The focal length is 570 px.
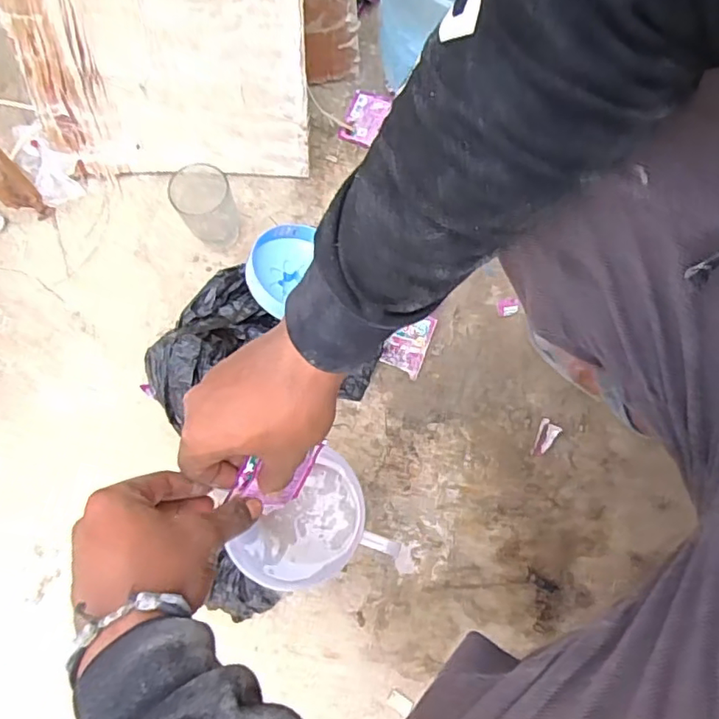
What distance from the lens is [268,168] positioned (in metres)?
0.710

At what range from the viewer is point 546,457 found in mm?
618

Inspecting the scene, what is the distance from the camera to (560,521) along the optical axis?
601mm

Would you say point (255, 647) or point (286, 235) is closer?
point (255, 647)

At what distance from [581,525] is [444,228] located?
1.497 feet

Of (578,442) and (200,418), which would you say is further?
(578,442)

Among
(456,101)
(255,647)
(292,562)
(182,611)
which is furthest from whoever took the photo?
(255,647)

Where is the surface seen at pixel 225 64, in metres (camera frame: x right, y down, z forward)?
(-0.147, -0.323, 0.623)

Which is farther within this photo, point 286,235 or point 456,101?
point 286,235

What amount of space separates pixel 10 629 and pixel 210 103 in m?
0.603

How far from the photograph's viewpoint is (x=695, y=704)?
0.927 feet

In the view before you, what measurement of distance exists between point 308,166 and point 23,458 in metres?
0.472

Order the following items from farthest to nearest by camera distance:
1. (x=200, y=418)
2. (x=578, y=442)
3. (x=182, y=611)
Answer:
(x=578, y=442) > (x=200, y=418) > (x=182, y=611)

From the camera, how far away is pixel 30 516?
611 mm

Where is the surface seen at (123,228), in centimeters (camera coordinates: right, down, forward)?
(-29.3, -16.3, 70.5)

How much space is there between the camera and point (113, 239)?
0.702 metres

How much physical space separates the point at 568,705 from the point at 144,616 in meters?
0.224

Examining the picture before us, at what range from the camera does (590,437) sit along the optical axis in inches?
24.47

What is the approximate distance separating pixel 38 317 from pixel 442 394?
0.482m

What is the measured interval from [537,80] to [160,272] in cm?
56.7

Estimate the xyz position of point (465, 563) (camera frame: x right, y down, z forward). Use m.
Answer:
(0.111, 0.213, 0.592)

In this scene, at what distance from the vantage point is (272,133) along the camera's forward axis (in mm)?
677

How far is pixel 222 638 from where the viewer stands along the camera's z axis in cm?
56.0
